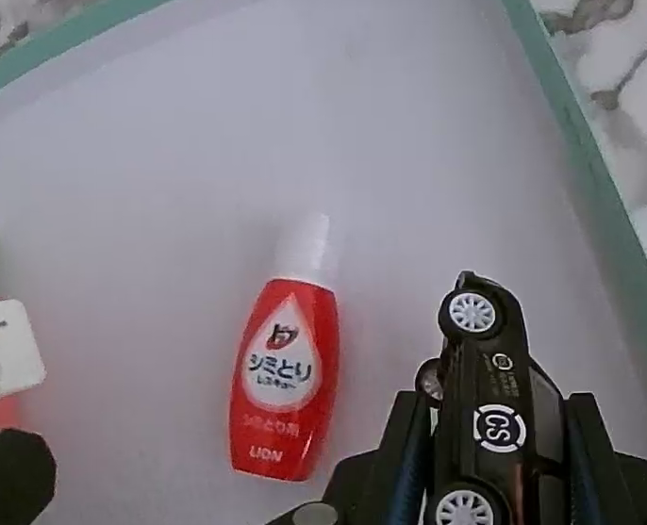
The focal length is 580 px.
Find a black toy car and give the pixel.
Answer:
[492, 440]

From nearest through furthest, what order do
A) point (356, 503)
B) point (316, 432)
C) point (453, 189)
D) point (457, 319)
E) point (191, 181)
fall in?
point (356, 503)
point (457, 319)
point (316, 432)
point (453, 189)
point (191, 181)

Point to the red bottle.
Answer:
(283, 374)

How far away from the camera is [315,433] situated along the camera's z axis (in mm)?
145

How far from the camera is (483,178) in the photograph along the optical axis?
17.0cm

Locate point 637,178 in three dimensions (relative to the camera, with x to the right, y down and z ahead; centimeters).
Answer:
(9.6, -2.7, 16.0)

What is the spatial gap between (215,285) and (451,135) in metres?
0.09

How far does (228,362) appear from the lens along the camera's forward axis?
17.4cm

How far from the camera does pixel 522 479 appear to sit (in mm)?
92

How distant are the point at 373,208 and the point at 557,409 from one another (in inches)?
3.51

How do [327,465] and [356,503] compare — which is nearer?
[356,503]

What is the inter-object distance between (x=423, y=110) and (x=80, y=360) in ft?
0.47

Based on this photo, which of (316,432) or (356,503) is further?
(316,432)

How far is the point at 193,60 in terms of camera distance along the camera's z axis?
211mm

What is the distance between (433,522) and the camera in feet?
0.29

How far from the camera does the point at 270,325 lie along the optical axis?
0.495 feet

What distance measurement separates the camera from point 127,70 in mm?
219

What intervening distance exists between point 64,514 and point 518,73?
215mm

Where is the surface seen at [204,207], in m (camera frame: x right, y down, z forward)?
(-0.040, -0.018, 0.191)
